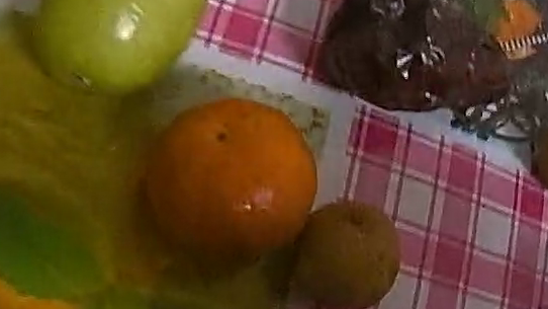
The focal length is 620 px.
**Question:** Edge to edge, how wide is the orange at (229, 179), in centimeters? Leave out the unit.
**Answer:** 3.6

**Question:** Find the depth of the orange at (229, 179). Give it in centimeters. Leave out the unit.
**Answer:** 12.5

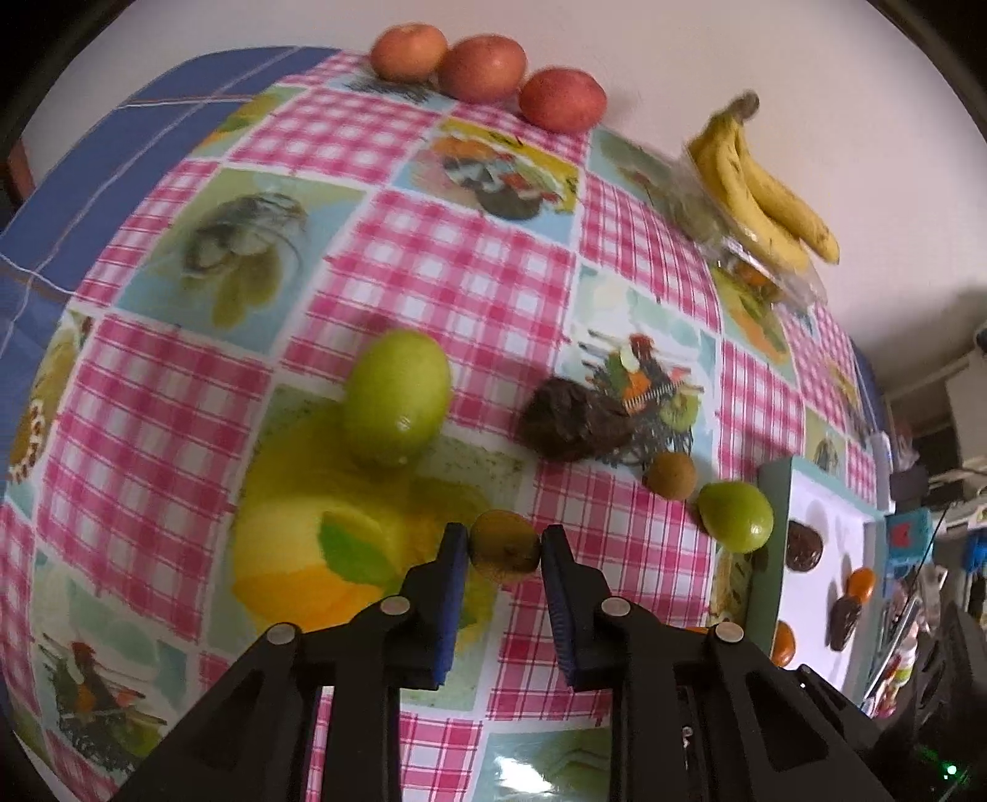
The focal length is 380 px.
**Question:** Edge to edge, how wide is the green fruit at (399, 388), in centimeters? Leave out the unit.
**Answer:** 3.7

**Question:** Find the depth of the green fruit at (399, 388). Give it in centimeters. Leave out the unit.
**Answer:** 12.3

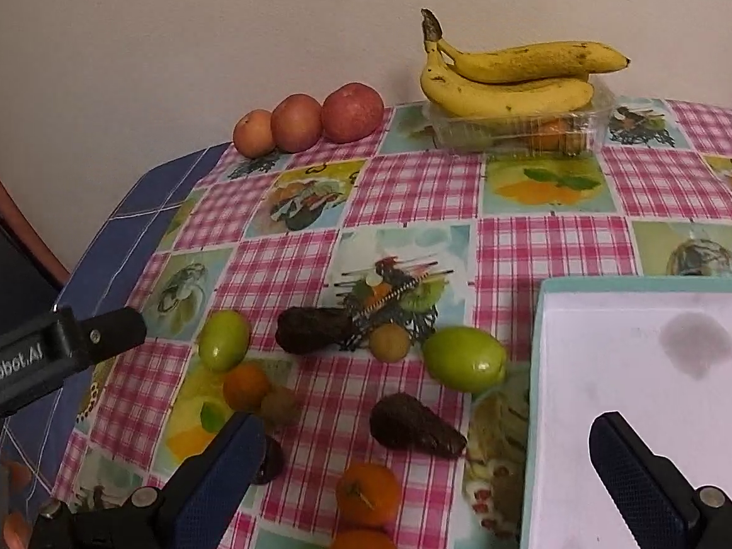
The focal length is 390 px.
**Question:** Find the depth of the green fruit at (465, 358). Give it in centimeters. Leave out the unit.
**Answer:** 21.5

